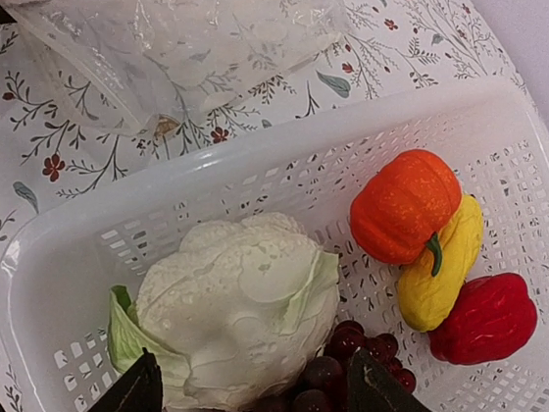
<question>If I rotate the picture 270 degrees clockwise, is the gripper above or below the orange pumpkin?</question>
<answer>Below</answer>
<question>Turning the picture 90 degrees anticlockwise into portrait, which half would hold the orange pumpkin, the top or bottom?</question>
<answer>Top</answer>
